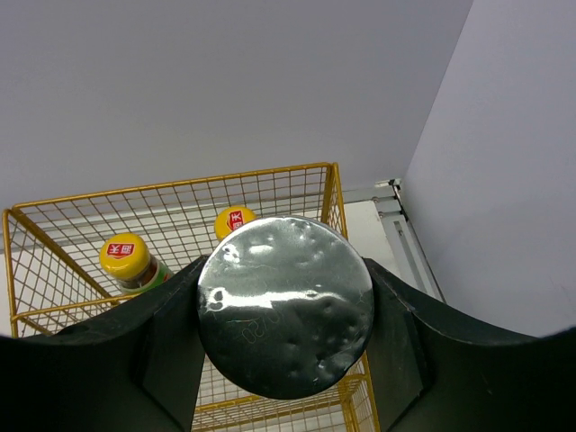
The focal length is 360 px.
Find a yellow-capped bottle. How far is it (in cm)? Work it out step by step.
Location: (127, 260)
Edge pixels: (115, 278), (148, 251)
Span in pixels = sqrt((148 - 115)^2 + (278 - 251)^2) = 43 px
Actual span: about 2.9 cm
Depth = focal length * actual span / span in pixels = 360 * 2.9 / 43 = 24.3 cm
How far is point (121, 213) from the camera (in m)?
0.548
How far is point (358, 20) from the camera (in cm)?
35.2
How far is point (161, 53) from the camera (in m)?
0.348
